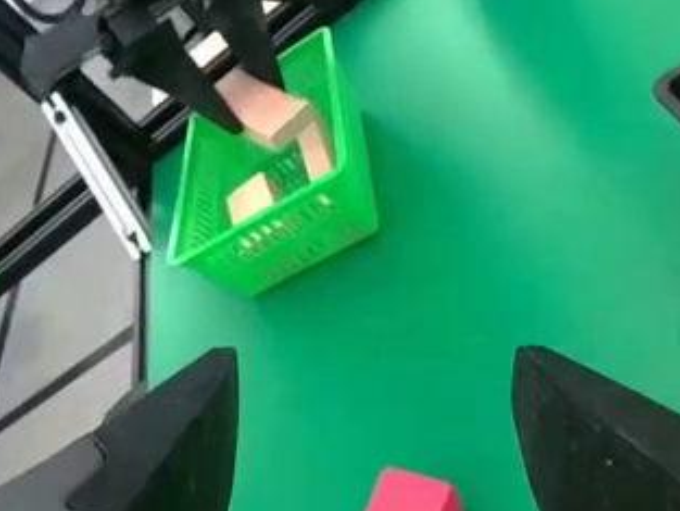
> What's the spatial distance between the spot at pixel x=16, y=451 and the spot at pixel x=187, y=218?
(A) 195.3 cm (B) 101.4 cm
(A)
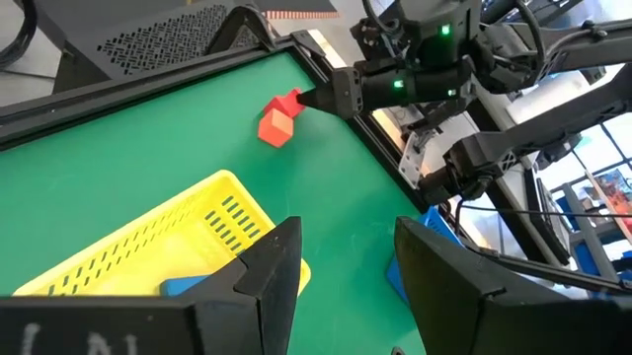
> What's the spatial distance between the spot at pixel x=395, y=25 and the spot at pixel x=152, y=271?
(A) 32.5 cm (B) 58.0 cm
(A)
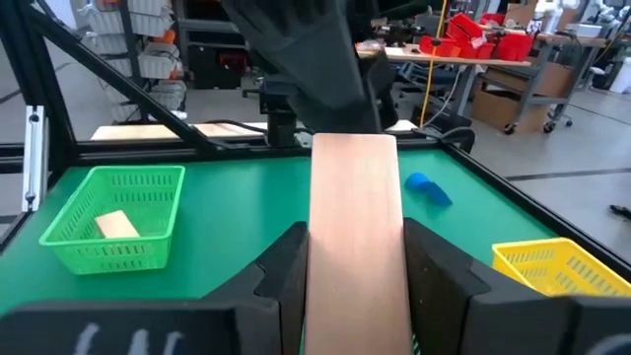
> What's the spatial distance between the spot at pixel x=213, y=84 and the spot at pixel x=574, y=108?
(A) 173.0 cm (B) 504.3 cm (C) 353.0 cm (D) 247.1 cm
(B)
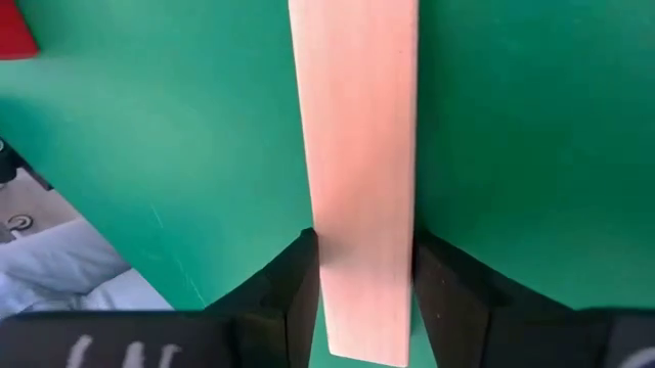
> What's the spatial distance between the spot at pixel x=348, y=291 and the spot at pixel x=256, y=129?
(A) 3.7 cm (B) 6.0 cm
(B)
